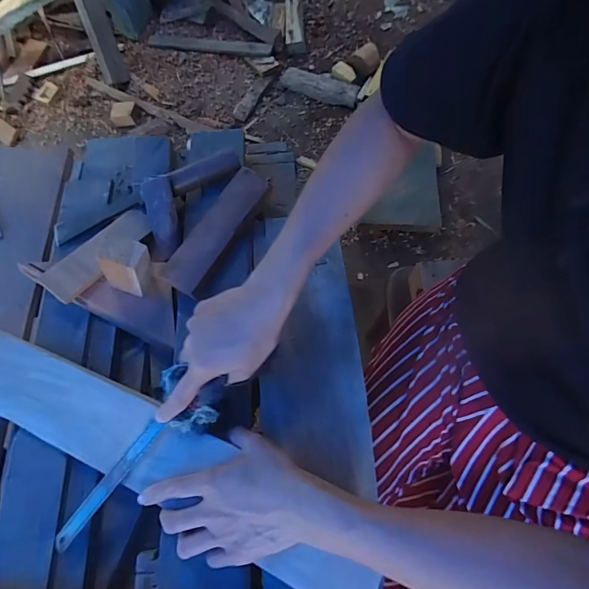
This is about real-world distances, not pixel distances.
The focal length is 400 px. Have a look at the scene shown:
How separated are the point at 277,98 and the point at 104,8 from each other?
29.05 inches

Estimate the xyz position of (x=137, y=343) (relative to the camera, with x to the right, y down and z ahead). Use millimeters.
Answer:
(-199, 62, 506)

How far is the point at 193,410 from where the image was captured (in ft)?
1.265

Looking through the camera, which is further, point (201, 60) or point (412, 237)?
point (201, 60)

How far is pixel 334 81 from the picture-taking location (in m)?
1.511

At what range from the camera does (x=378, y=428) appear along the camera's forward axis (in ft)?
1.681

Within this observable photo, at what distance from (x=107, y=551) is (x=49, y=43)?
1908 millimetres

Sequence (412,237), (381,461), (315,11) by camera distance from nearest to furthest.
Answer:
(381,461)
(412,237)
(315,11)

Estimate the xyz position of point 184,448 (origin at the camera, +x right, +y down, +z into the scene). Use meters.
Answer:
(-0.109, 0.154, 0.396)

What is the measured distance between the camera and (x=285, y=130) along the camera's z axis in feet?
4.841

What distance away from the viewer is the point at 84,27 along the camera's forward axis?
155.2cm

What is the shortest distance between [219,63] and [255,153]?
118.7 centimetres

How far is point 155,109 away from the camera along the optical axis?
4.879ft

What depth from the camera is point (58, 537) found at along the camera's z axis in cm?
39.6

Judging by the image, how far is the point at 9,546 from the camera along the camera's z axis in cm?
40.3

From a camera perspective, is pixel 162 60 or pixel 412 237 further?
pixel 162 60

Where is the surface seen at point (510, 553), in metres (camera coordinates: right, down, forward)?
(0.143, 0.172, 0.264)

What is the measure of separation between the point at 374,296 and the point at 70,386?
0.922 metres

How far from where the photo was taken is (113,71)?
1.506m

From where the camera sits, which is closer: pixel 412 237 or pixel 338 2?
pixel 412 237

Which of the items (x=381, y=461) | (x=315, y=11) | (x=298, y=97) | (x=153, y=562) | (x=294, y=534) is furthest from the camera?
(x=315, y=11)

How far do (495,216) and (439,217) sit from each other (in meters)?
0.221

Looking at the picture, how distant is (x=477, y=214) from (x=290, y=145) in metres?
0.685
